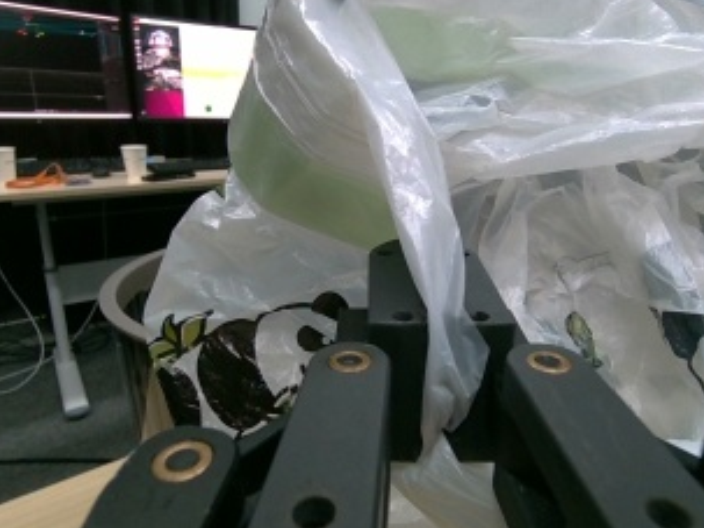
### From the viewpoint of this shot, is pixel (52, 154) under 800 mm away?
no

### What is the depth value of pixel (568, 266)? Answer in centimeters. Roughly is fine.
20 cm

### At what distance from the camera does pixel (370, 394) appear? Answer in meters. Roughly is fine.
0.07 m

